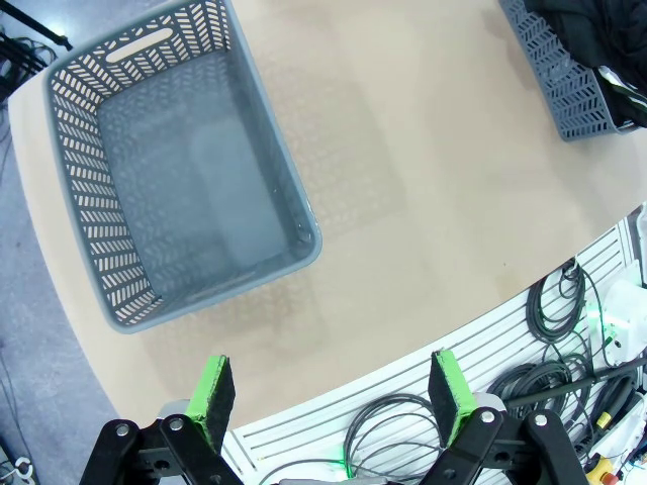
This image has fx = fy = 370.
the spot at pixel (139, 218) depth (from camera) (centimetres) = 42
the spot at pixel (414, 157) depth value (centimetres) = 46
depth to the spot at pixel (62, 178) (centimetres) = 30
camera proximity the spot at pixel (304, 322) vs the spot at pixel (566, 394) = spot at pixel (304, 322)
the spot at pixel (195, 86) distance to camera (centimetres) = 42
depth to the spot at pixel (380, 32) (centimetres) = 45
